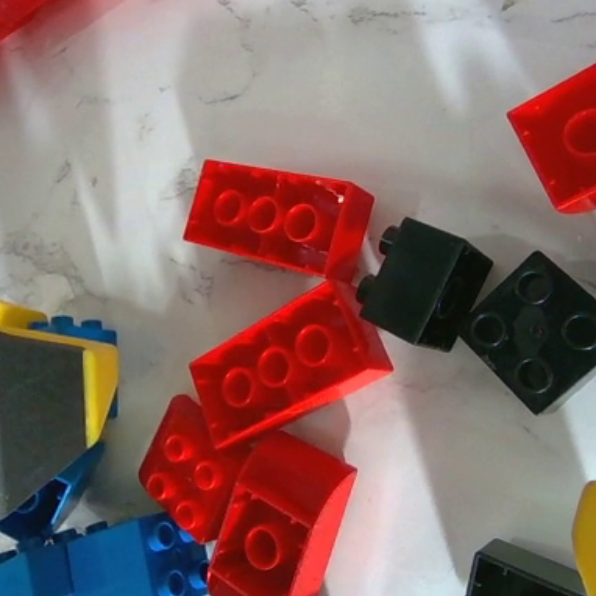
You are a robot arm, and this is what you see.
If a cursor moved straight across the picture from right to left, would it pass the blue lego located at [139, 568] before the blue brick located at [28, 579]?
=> Yes.
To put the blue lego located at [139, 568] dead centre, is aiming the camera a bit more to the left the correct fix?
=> Yes.
